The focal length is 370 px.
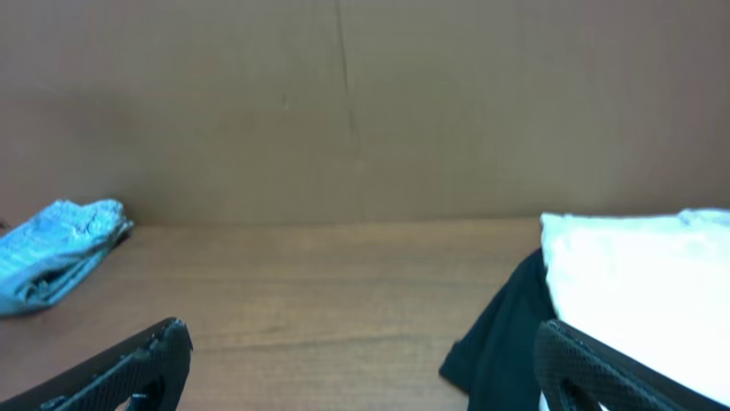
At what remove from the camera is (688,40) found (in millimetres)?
453

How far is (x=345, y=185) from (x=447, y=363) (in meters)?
0.343

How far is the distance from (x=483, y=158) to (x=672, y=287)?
0.284 m

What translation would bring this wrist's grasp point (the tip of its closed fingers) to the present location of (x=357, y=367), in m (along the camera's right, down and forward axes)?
(-0.004, 0.139, 0.299)

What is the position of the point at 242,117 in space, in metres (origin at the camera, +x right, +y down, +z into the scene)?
(-0.191, -0.139, 0.592)

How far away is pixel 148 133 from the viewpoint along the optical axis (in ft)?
2.083

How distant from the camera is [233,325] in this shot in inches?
18.57

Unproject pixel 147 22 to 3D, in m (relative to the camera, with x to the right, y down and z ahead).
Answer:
(-0.312, -0.265, 0.534)

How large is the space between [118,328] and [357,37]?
51.1 cm

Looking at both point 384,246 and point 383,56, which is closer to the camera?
point 383,56

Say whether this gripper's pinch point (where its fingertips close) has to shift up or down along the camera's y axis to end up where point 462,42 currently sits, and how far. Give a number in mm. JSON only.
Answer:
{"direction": "up", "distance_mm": 248}

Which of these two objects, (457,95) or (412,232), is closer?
(457,95)

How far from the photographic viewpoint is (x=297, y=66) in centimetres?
53.6

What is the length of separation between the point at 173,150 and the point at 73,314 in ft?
0.962

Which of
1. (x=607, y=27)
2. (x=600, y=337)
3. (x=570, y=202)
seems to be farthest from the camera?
(x=570, y=202)

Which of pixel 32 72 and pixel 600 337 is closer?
pixel 600 337

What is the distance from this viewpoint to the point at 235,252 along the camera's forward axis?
0.623 metres

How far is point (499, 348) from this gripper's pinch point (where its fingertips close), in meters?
0.330

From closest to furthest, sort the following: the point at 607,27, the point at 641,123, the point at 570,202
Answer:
the point at 607,27 → the point at 641,123 → the point at 570,202

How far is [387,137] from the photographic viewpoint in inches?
22.62

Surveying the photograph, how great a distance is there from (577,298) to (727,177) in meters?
0.382

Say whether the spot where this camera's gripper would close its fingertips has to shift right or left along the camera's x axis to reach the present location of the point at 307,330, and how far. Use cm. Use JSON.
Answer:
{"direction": "left", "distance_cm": 6.6}

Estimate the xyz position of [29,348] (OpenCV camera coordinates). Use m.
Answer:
(-0.436, 0.190, 0.481)

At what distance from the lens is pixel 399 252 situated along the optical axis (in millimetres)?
566

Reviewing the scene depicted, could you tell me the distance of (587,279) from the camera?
38.9cm

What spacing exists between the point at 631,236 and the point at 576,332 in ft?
1.520

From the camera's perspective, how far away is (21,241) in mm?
670
